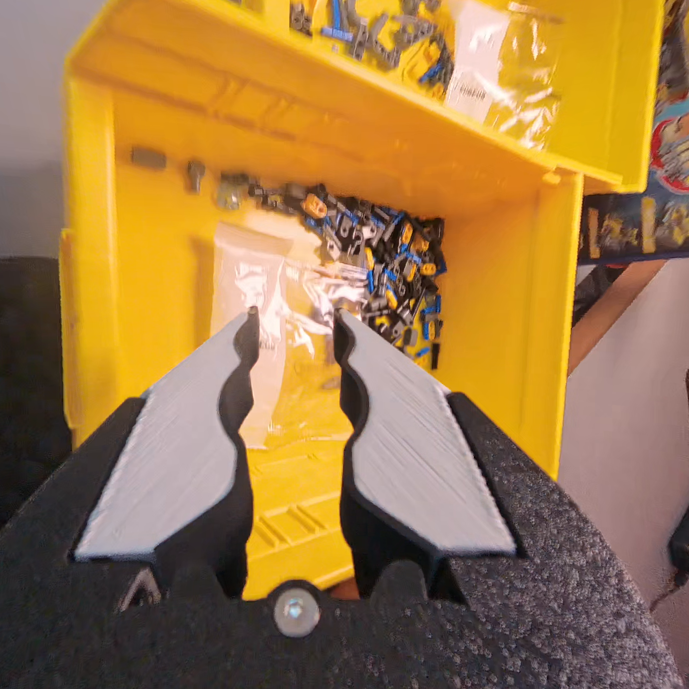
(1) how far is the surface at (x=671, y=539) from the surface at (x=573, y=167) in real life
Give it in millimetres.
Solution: 526 mm
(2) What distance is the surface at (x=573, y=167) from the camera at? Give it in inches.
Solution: 11.0 in
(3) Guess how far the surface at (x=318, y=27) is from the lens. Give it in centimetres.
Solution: 27.4 cm
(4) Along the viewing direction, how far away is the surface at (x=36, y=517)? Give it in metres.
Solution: 0.061 m
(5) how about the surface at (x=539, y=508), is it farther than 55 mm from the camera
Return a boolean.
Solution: true
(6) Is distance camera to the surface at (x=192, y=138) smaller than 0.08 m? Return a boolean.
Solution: false
